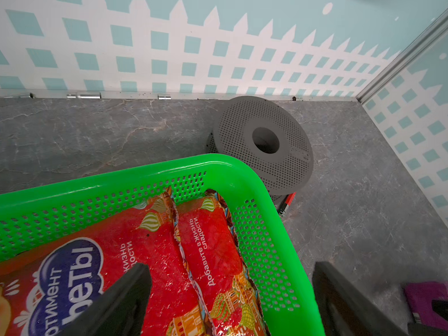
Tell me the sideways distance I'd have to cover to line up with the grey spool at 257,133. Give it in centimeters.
About 5.5cm right, I think.

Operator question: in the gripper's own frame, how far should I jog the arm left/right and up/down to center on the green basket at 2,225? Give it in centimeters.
You'd move 20.8cm left and 3.7cm down.

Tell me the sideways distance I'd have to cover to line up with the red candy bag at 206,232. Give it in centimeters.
About 2.9cm left, I think.

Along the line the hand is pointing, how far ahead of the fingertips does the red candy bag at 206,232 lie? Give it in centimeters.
Roughly 12.5cm.

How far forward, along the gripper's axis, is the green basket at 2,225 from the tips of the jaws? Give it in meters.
0.072m more.

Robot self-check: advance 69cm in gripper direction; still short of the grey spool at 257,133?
no

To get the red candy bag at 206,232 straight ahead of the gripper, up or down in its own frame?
Move down.

